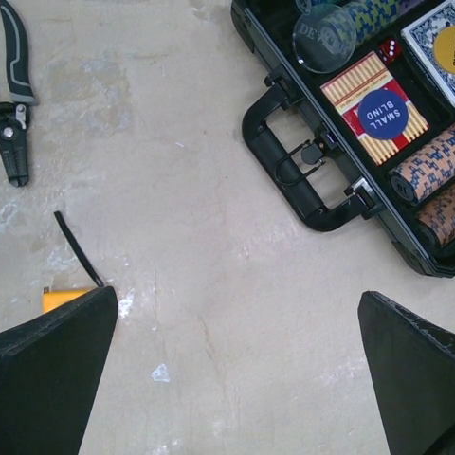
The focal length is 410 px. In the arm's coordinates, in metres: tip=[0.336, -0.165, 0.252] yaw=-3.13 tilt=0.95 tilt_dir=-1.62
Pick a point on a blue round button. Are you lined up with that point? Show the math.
Blue round button: at (381, 108)
Going straight down, the gripper lands at: (226, 281)
Error right in the image ≈ 0.141 m
Error up in the image ≈ 0.161 m
Image right, in the arm's axes = (cos(yaw), sin(yaw)) = (cos(-3.13), sin(-3.13)) = (-1.000, -0.012)
Image up, in the arm's axes = (-sin(yaw), cos(yaw)) = (0.012, -1.000)
Move = error right × image right + error up × image up = 0.141 × (-1.000, -0.012) + 0.161 × (0.012, -1.000) = (-0.139, -0.163) m
Target = tip + move = (0.336, -0.165) + (-0.139, -0.163) = (0.197, -0.328) m
Distance to move = √((-0.139)² + (-0.163)²) = 0.214 m
Lined up (within 0.02 m)? 0.214 ≥ 0.02, so no
